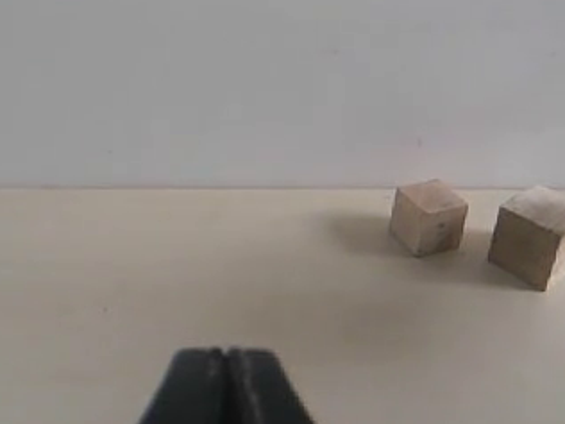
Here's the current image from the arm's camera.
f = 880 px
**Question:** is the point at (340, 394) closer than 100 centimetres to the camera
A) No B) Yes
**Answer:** B

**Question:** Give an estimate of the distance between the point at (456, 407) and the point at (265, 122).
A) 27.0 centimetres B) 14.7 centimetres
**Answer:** A

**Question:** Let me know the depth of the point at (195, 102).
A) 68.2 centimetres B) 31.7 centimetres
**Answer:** A

